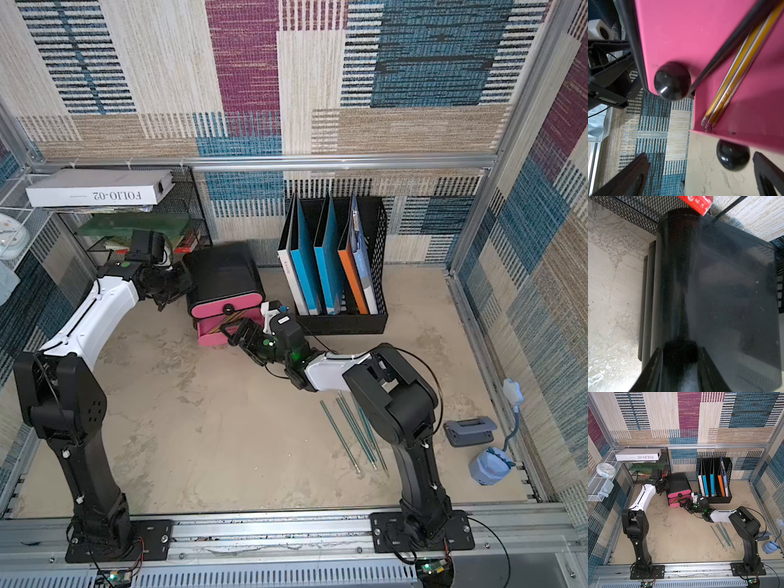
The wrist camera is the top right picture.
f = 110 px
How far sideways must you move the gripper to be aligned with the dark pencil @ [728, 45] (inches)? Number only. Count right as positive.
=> 0.7
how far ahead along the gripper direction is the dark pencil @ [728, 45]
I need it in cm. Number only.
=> 1.7
